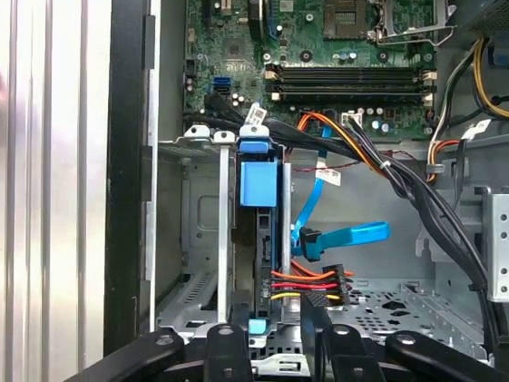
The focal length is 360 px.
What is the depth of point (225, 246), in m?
0.214
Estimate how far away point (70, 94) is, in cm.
38.6
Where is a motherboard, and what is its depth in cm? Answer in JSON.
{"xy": [285, 18], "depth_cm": 35.6}
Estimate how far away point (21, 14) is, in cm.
39.2
